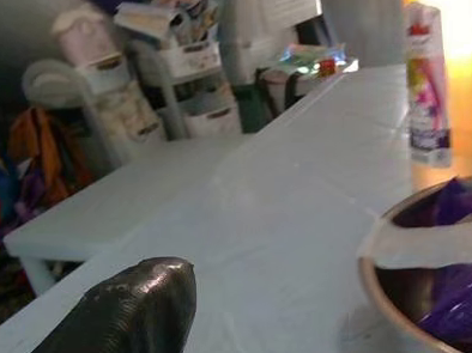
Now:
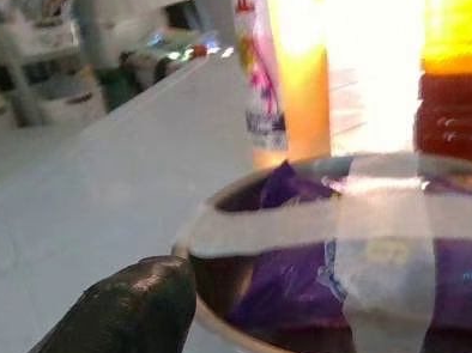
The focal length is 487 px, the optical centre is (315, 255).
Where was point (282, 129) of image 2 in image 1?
[446, 146]
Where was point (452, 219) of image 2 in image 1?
out of view
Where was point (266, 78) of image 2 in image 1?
[434, 97]
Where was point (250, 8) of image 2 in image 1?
[424, 32]
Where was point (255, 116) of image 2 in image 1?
[419, 134]
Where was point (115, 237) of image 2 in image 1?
[286, 246]
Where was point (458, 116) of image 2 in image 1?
out of view
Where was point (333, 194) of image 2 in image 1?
out of view
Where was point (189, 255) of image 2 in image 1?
[374, 267]
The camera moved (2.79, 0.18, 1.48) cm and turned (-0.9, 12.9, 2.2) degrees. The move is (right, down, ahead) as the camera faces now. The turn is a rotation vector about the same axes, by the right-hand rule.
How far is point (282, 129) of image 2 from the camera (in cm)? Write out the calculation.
Same point in image 1: (446, 146)
Lens distortion: small
Without the rotation = (446, 146) rotated by (0.9, -12.9, -2.2) degrees = (329, 139)
Parallax in x = 329 − 282 = 47 px
Pixels from centre = 329 − 315 = 14 px
Depth = (focal length × move right − pixels from centre × move ahead) / parallax = (487 × 2.79 − 14 × 1.48) / 47 = (1358.73 − 20.72) / 47 = 1338.01 / 47 = 28.5 cm
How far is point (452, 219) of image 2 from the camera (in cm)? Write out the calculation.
Same point in image 1: out of view, so can't triangulate
Depth ≈ 18.0 cm
